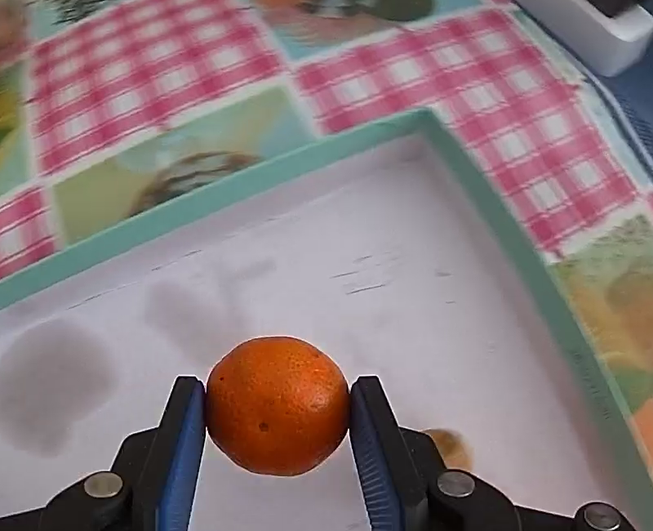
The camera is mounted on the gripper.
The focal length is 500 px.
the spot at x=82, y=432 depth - 16.1cm
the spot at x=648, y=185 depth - 20.2cm
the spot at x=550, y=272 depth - 15.2cm
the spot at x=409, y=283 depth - 18.2cm
